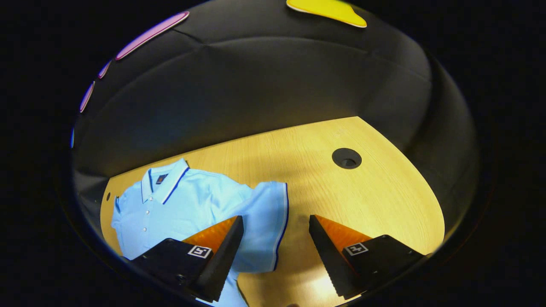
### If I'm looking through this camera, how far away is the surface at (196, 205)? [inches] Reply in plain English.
The camera is separated from the surface at (196, 205) by 7.7 in.

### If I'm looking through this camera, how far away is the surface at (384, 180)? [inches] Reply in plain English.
The camera is separated from the surface at (384, 180) by 6.7 in.

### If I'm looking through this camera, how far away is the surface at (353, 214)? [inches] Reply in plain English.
The camera is separated from the surface at (353, 214) by 5.7 in.

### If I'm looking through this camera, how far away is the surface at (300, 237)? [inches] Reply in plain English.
The camera is separated from the surface at (300, 237) by 5.5 in.

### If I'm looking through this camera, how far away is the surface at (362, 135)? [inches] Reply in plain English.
The camera is separated from the surface at (362, 135) by 10.2 in.

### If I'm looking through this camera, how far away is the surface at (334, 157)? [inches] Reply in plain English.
The camera is separated from the surface at (334, 157) by 8.9 in.

